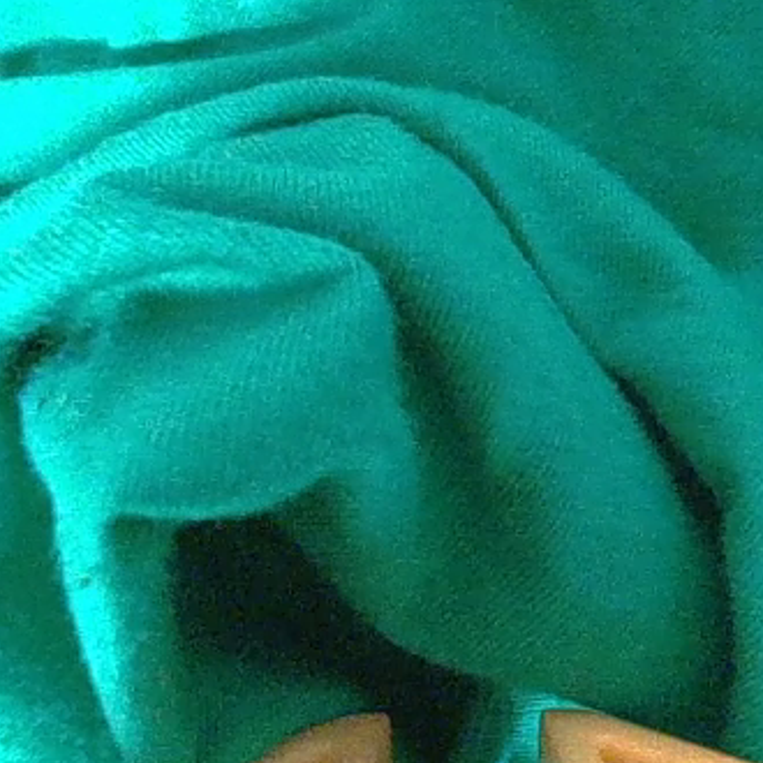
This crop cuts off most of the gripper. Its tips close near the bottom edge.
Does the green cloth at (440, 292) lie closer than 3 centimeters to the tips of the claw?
no

